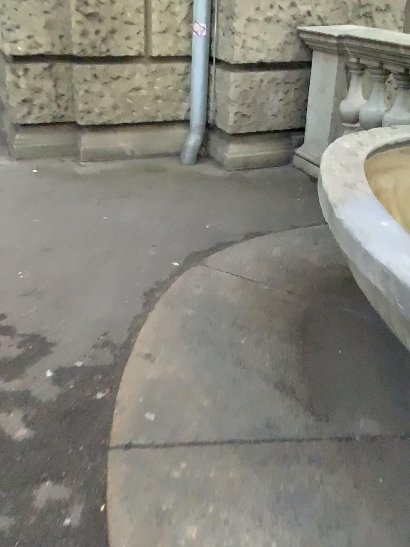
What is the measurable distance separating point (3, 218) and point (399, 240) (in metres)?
2.73

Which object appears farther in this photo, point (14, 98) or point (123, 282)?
point (14, 98)

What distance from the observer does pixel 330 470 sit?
6.23 ft

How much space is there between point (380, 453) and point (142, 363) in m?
0.93

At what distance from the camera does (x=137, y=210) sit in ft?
12.4

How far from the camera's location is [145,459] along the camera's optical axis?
1.92 m

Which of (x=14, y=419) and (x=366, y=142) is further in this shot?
(x=366, y=142)

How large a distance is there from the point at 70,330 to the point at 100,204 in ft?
4.86

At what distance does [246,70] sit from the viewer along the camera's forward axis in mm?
4333

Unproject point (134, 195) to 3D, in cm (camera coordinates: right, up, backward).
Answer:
(-48, 53, -401)

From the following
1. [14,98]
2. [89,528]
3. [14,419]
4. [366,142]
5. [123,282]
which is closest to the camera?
[89,528]

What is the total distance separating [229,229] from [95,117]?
1.78 meters

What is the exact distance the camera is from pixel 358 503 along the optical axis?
5.86ft

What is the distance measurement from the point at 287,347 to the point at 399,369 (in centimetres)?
44

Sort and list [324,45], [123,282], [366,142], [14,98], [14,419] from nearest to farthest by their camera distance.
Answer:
[14,419]
[366,142]
[123,282]
[324,45]
[14,98]

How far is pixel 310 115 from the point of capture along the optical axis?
443cm

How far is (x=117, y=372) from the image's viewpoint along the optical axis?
231cm

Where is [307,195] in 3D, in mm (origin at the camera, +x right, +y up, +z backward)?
(724, 545, -4159)

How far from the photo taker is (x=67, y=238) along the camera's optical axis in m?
3.38

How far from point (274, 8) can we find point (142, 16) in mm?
986

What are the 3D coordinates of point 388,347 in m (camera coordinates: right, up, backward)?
(0.77, -0.31, -2.50)

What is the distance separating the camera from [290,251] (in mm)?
3290
